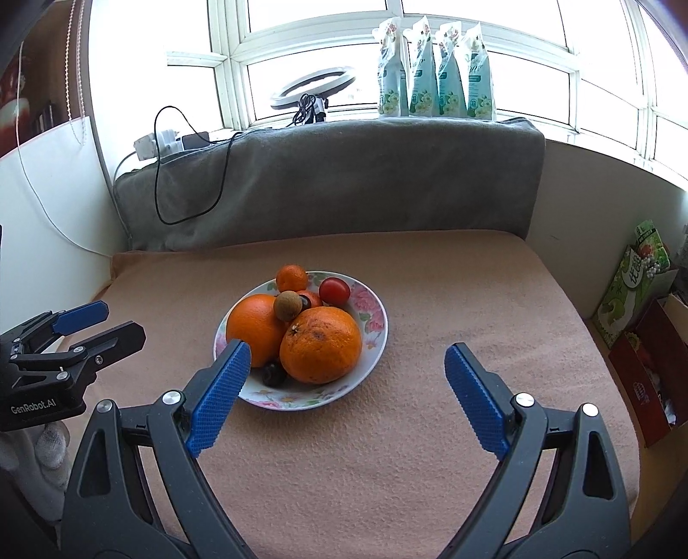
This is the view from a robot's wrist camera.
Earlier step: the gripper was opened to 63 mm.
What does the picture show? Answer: A plate of mixed fruit sits on a cloth-covered surface near a window, with black and blue gripper jaws in front.
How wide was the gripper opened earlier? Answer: 63 mm
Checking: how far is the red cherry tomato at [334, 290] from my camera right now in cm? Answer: 28.1 centimeters
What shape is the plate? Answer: Round
